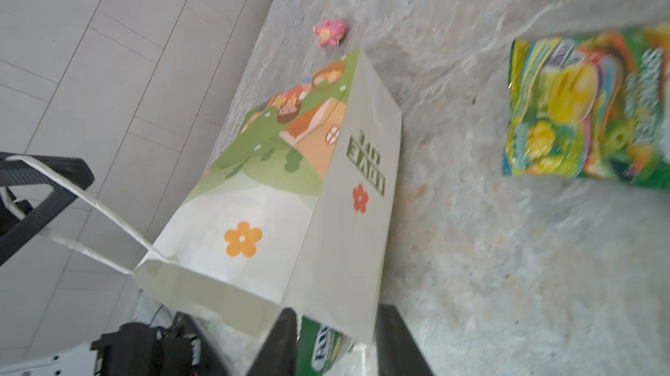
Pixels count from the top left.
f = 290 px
From the wrist cam's point of view, where is the green crisp packet at (324, 345) relative to the gripper's aim, horizontally and vertically?
1.2 cm to the left / 13.1 cm down
Give the along-axis distance from the fingertip plane to the green crisp packet at (324, 345).
about 7.3 cm
